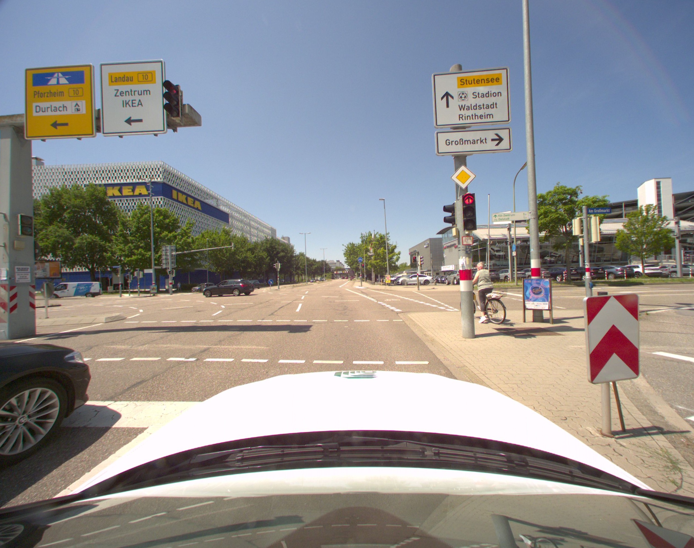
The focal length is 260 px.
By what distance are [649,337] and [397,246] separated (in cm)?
2813

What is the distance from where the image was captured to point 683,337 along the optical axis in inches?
216

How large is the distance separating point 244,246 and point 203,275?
26078 millimetres

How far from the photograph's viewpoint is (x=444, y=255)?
7487 centimetres

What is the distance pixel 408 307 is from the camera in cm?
1139

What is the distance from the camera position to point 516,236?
134 feet

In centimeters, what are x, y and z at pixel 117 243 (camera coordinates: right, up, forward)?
(-3831, 470, 4249)

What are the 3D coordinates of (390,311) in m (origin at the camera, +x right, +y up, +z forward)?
(1.53, -1.52, 10.35)

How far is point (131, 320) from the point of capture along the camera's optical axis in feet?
31.0

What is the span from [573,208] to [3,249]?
31.8m

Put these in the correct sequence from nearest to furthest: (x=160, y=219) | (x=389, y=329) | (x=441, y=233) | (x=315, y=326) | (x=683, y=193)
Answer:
(x=389, y=329) → (x=315, y=326) → (x=160, y=219) → (x=441, y=233) → (x=683, y=193)

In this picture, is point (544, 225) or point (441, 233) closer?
point (544, 225)

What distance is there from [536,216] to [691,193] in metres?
107

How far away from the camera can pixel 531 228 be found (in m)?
21.6

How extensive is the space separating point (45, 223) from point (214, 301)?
51.7m

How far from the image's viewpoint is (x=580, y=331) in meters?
6.16

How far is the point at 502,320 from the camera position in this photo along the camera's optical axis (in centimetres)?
696

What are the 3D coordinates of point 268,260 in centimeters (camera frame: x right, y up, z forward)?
(-2538, 369, 7945)

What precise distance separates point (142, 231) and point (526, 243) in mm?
62960

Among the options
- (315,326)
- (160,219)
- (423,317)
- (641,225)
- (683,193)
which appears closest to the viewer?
(315,326)

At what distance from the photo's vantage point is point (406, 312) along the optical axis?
32.2ft

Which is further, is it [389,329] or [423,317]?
[423,317]

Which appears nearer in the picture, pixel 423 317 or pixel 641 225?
pixel 423 317
